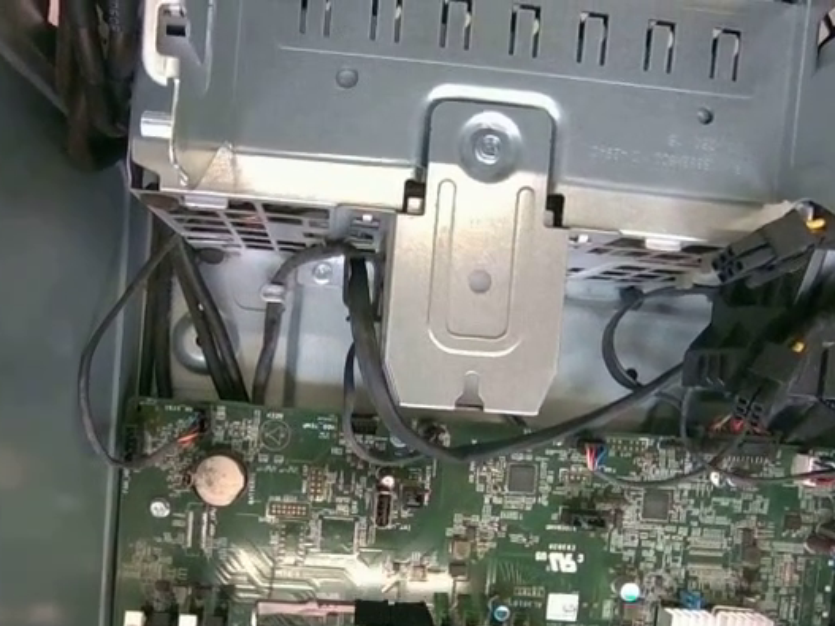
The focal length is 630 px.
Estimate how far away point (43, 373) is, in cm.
18.2
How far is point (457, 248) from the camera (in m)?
0.17
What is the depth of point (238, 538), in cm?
25.7
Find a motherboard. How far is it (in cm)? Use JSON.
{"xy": [544, 566], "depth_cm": 26.3}
